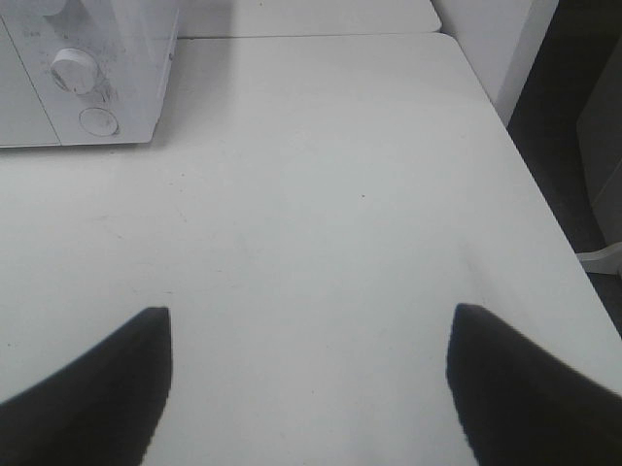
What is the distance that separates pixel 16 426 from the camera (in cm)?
6.8

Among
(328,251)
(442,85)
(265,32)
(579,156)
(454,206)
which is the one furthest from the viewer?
(579,156)

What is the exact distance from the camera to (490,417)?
10.0 cm

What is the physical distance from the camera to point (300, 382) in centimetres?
36.2

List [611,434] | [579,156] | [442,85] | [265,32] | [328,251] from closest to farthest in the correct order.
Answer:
[611,434] → [328,251] → [442,85] → [265,32] → [579,156]

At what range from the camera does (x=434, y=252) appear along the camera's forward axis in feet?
1.453

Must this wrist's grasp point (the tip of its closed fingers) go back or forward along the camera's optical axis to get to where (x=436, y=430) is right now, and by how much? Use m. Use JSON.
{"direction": "forward", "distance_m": 0.220}

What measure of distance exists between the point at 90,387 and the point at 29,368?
34.9 centimetres

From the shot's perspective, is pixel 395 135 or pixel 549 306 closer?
pixel 549 306

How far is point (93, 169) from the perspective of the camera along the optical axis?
0.511 metres

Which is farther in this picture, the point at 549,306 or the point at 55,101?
the point at 55,101

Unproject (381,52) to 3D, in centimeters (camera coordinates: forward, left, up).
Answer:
(67.2, -9.8, 22.3)

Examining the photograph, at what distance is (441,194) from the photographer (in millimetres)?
492

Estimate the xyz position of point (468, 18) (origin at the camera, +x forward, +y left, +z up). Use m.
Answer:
(0.656, -0.212, 0.262)

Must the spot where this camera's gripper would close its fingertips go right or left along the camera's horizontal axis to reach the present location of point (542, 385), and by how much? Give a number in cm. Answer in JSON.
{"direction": "right", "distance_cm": 3.8}

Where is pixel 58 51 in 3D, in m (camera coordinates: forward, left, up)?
(0.432, 0.222, 0.143)

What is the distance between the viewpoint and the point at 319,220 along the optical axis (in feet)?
1.531

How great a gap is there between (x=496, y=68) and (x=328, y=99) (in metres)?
0.203

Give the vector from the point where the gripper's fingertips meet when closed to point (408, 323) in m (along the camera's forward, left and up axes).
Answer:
(0.274, -0.079, -0.058)

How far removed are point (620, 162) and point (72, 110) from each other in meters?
1.360

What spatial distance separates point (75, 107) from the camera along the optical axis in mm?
476

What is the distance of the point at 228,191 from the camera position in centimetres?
49.2

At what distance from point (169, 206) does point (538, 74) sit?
6.018ft

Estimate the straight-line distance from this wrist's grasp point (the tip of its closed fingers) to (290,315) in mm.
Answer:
283

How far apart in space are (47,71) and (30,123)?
70mm

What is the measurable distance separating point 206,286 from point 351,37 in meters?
0.448

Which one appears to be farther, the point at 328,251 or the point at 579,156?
the point at 579,156
